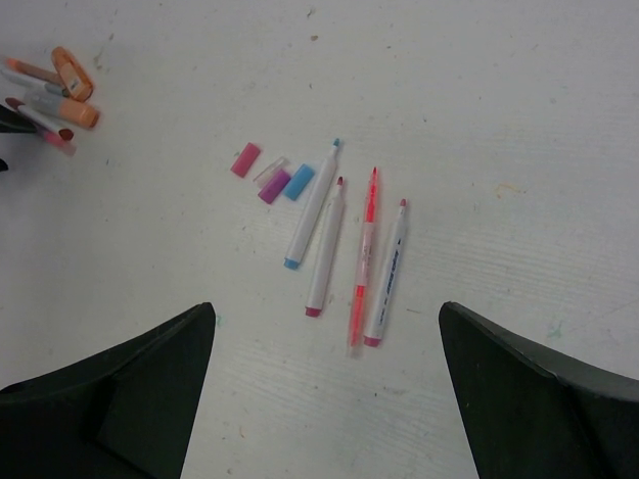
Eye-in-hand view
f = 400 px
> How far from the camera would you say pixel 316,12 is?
approximately 36.5 centimetres
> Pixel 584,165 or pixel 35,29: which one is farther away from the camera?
pixel 35,29
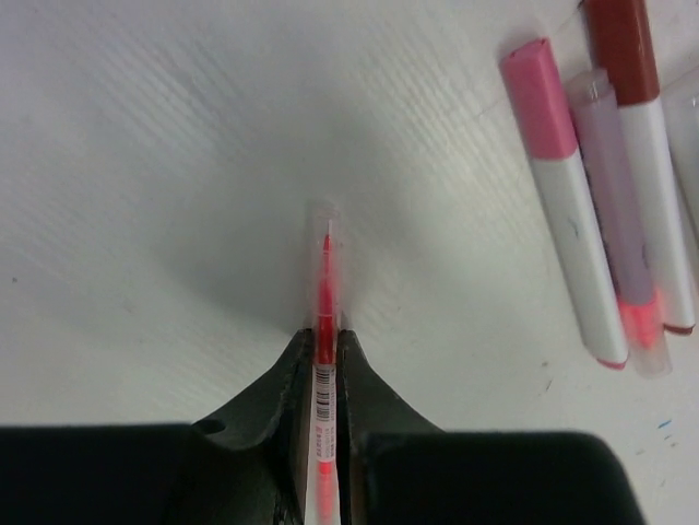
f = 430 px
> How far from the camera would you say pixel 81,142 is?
approximately 11.5 centimetres
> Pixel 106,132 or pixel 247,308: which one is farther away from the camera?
pixel 247,308
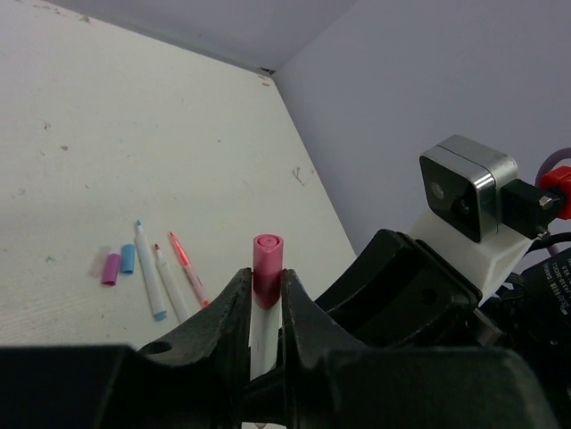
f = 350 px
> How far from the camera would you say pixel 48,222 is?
approximately 32.2 centimetres
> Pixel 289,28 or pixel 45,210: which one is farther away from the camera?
pixel 289,28
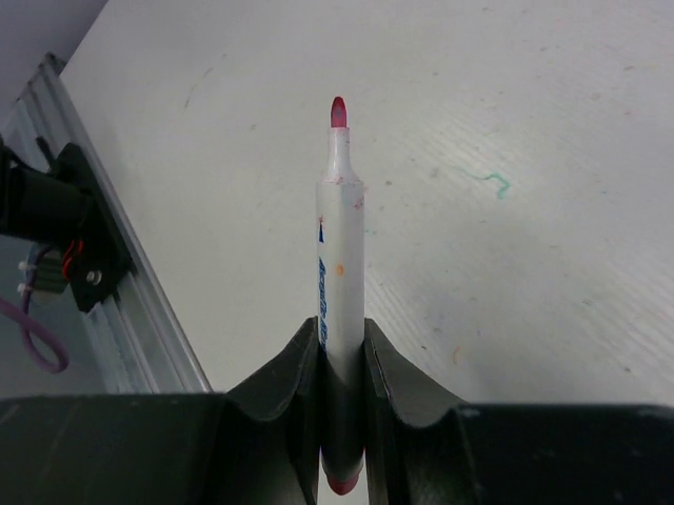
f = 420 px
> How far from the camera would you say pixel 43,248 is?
approximately 42.2 centimetres
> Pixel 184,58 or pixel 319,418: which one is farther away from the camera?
pixel 184,58
